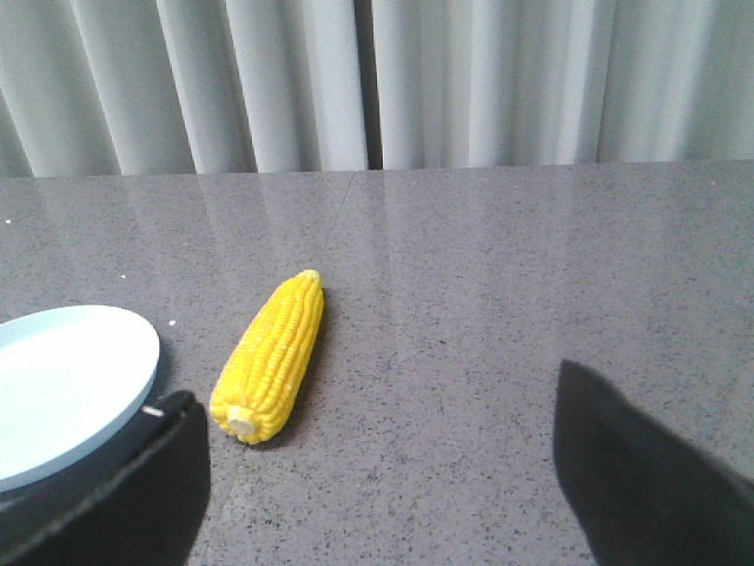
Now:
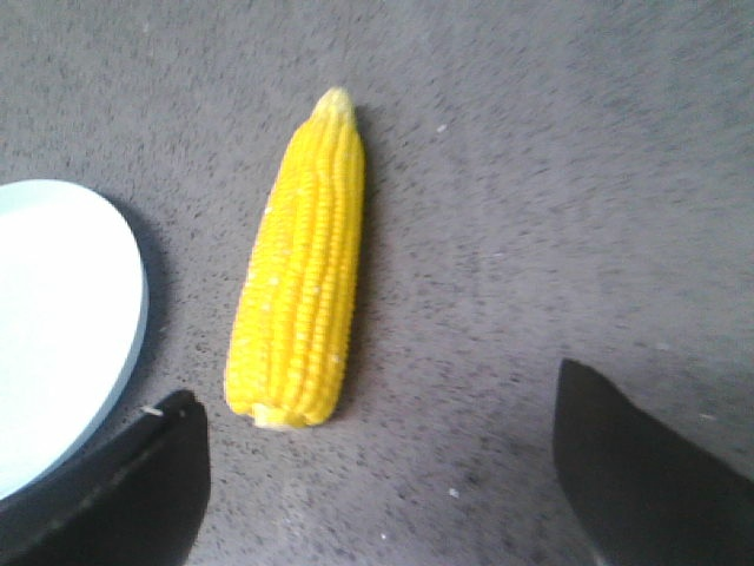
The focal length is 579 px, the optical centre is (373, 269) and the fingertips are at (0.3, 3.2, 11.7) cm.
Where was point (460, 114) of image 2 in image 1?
[387, 295]
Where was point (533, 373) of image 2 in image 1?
[419, 421]
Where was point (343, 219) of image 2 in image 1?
[307, 321]
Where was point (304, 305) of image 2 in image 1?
[276, 353]
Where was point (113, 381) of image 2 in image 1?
[118, 413]
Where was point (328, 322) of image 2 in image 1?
[289, 366]
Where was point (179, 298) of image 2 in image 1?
[176, 380]
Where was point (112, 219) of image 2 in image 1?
[142, 328]
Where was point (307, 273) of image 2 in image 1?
[280, 338]
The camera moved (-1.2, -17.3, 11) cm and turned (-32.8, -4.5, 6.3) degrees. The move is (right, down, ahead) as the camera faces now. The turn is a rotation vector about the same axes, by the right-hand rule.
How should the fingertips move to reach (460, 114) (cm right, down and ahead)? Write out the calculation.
Same point in image 1: (387, 295)
Lens distortion: small
Corrected for the turn = (387, 295) rotated by (32.8, 4.5, -6.3) degrees = (422, -74)
Disparity in y = -74 - 114 = -188 px
Pixels from centre = -74 - 269 = -343 px
Depth = (focal length * move down - pixels from centre * move ahead) / disparity = (579 * (-17.3) - (-343) * 11) / (-188) = (-10016.7 - (-3773)) / (-188) = -6243.7 / (-188) = 33.2 cm
Right of the camera = (x - centre x) * depth / focal length = (460 - 373) * 33.2 / 579 = 5.0 cm
Down from the camera = (y - centre y) * depth / focal length = (114 - 269) * 33.2 / 579 = -8.9 cm
Offset = (right, down, depth) - fingertips = (5.0, -8.9, 33.2) - (0.3, 3.2, 11.7) = (4.7, -12.1, 21.5) cm
Between the fingers? no
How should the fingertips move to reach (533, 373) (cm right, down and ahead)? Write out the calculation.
Same point in image 1: (419, 421)
Lens distortion: small
Corrected for the turn = (419, 421) rotated by (32.8, 4.5, -6.3) degrees = (466, 71)
Disparity in y = 71 - 373 = -302 px
Pixels from centre = 71 - 269 = -198 px
Depth = (focal length * move down - pixels from centre * move ahead) / disparity = (579 * (-17.3) - (-198) * 11) / (-302) = (-10016.7 - (-2178)) / (-302) = -7838.7 / (-302) = 26.0 cm
Right of the camera = (x - centre x) * depth / focal length = (533 - 373) * 26.0 / 579 = 7.2 cm
Down from the camera = (y - centre y) * depth / focal length = (373 - 269) * 26.0 / 579 = 4.7 cm
Offset = (right, down, depth) - fingertips = (7.2, 4.7, 26.0) - (0.3, 3.2, 11.7) = (6.9, 1.5, 14.3) cm
Between the fingers? no
